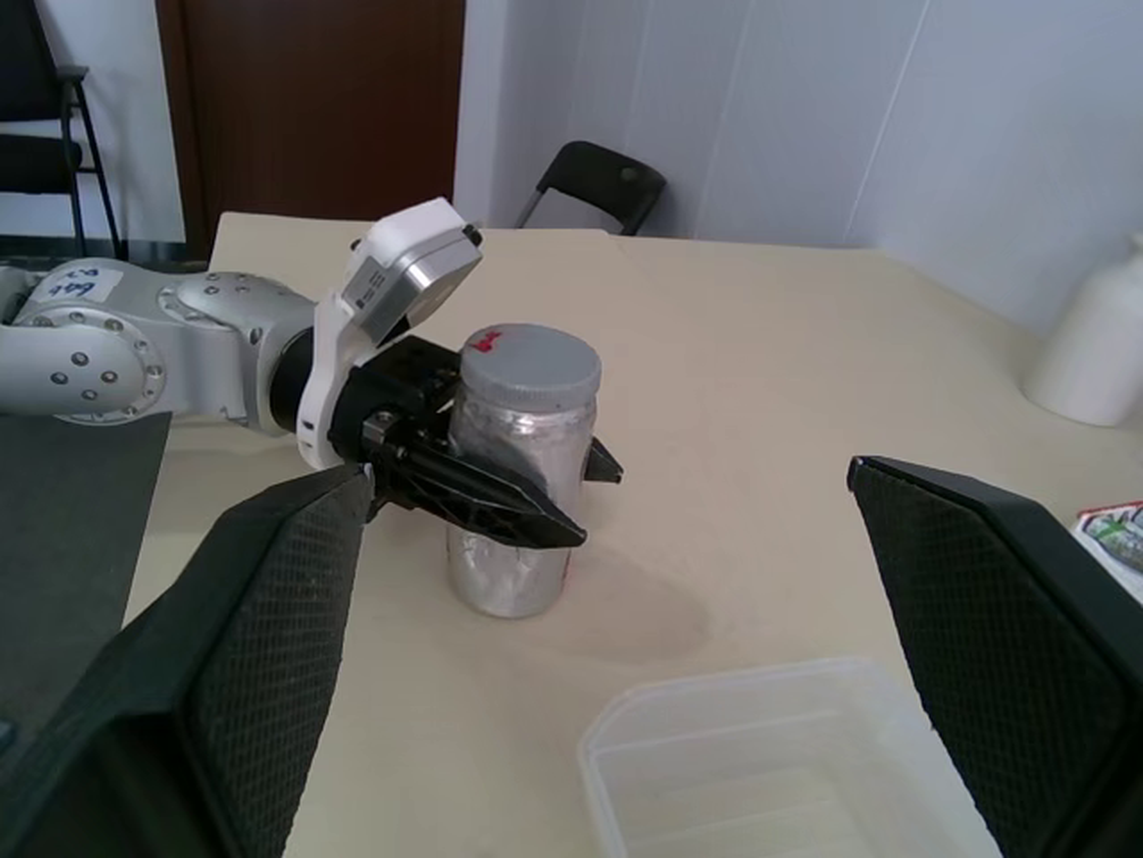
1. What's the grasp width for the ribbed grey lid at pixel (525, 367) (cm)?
4.7
